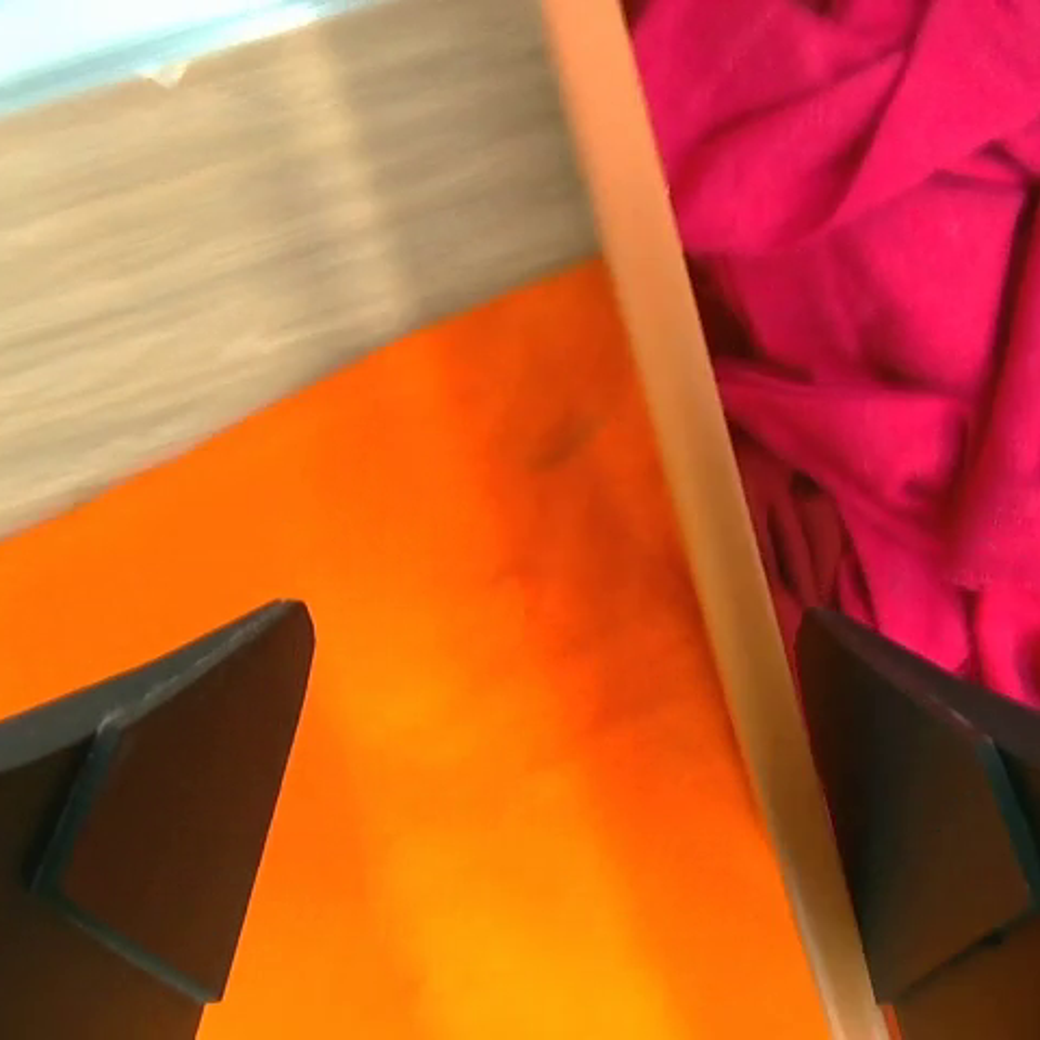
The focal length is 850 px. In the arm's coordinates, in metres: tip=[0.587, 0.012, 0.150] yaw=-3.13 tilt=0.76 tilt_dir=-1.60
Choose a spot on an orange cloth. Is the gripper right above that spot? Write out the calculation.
Orange cloth: pixel (518, 846)
Spot straight below the gripper: (537, 531)
Offset right in the image ≈ -0.006 m
Offset up in the image ≈ -0.104 m
Image right, in the arm's axes = (cos(yaw), sin(yaw)) = (cos(-3.13), sin(-3.13)) = (-1.000, -0.012)
Image up, in the arm's axes = (-sin(yaw), cos(yaw)) = (0.012, -1.000)
Move = offset right × image right + offset up × image up = -0.006 × (-1.000, -0.012) + (-0.104) × (0.012, -1.000) = (0.005, 0.104) m
New position = tip + move = (0.587, 0.012) + (0.005, 0.104) = (0.592, 0.116) m
Length of the move = √(0.005² + 0.104²) = 0.104 m
Lined up (within 0.02 m)? 0.104 ≥ 0.02, so no
